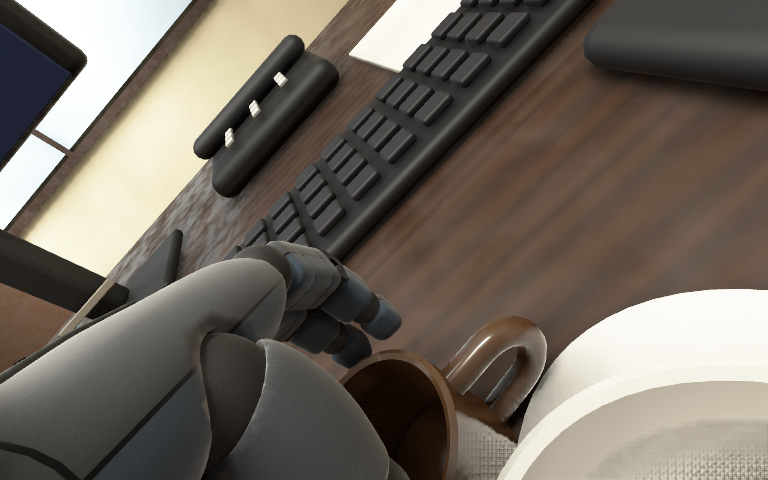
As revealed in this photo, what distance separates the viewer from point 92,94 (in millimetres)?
1612

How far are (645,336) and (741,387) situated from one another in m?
0.091

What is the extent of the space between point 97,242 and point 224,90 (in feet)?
3.082

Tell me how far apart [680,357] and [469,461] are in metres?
0.082

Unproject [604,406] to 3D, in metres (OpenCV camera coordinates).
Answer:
(0.042, 0.031, 0.076)

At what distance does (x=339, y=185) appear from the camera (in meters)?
0.362

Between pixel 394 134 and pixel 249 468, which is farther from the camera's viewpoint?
pixel 394 134

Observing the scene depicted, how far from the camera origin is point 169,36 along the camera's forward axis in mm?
1605

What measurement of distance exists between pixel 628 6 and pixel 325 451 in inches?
10.54

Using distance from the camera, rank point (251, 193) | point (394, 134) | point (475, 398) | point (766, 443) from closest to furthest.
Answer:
1. point (766, 443)
2. point (475, 398)
3. point (394, 134)
4. point (251, 193)

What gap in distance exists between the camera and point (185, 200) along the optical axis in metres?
0.864

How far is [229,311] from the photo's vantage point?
7.8cm

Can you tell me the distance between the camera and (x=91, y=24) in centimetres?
151.2

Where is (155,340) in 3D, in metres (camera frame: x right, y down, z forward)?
(-0.034, 0.015, 0.061)

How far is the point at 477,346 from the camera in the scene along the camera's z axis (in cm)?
14.0

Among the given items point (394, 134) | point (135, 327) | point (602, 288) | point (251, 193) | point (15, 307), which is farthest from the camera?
point (15, 307)

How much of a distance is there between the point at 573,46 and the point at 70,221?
2.178 m

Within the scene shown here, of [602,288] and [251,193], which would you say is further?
[251,193]

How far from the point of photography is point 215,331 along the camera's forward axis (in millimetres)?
76

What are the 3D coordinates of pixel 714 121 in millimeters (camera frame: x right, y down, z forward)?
(151, -54, 183)

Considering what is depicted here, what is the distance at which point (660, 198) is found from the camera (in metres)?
0.180

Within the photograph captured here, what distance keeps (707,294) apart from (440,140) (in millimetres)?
195

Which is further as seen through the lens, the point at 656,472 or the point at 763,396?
the point at 656,472
